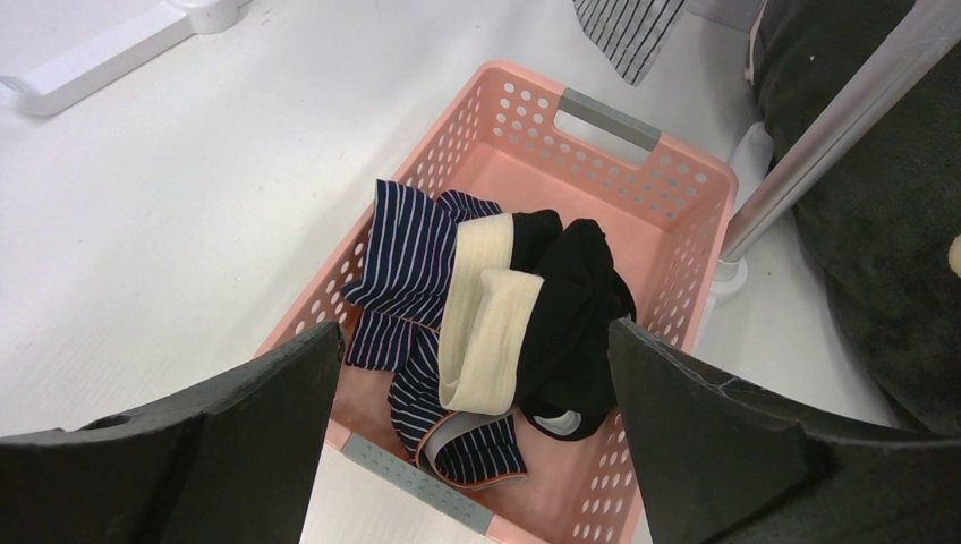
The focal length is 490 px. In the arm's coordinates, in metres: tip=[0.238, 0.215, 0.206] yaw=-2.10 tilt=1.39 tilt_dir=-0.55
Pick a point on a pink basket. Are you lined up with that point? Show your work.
Pink basket: at (680, 170)
Where the gripper would land if lowered straight down: (442, 431)
Error right in the picture ≈ 0.171 m
Error up in the picture ≈ 0.189 m
Picture right, in the arm's axes = (cos(yaw), sin(yaw)) = (cos(-2.10), sin(-2.10)) = (-0.505, -0.863)
Picture up, in the arm's axes = (-sin(yaw), cos(yaw)) = (0.863, -0.505)
Move = error right × picture right + error up × picture up = 0.171 × (-0.505, -0.863) + 0.189 × (0.863, -0.505) = (0.077, -0.243) m
New position = tip + move = (0.238, 0.215) + (0.077, -0.243) = (0.315, -0.028) m
Length of the move = √(0.077² + (-0.243)²) = 0.255 m
Lined up (within 0.02 m)? 0.255 ≥ 0.02, so no
